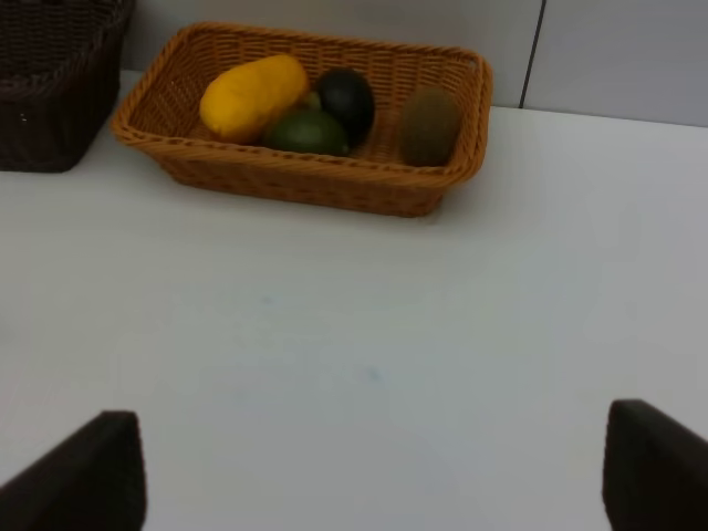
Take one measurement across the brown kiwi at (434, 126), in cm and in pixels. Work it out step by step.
Real size ~ 5.0 cm
Opposite edges: (401, 126), (459, 126)
Size in the image = 459 - 401 = 58 px
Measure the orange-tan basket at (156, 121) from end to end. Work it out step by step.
Real size ~ 29.6 cm
Opposite edges: (125, 100), (485, 137)
Size in the image = sqrt((485 - 125)**2 + (137 - 100)**2) = 362 px
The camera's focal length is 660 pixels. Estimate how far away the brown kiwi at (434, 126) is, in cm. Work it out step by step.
Distance = focal length * real size / size in the image = 660 * 5.0 / 58 = 56.9 cm
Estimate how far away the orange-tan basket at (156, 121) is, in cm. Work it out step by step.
Distance = focal length * real size / size in the image = 660 * 29.6 / 362 = 54.0 cm
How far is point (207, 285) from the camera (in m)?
0.501
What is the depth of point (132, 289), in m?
0.498
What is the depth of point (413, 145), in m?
0.568
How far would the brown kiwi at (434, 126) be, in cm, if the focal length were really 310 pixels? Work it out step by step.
Distance = focal length * real size / size in the image = 310 * 5.0 / 58 = 26.7 cm
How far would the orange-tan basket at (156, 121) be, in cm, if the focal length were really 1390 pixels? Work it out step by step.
Distance = focal length * real size / size in the image = 1390 * 29.6 / 362 = 113.7 cm
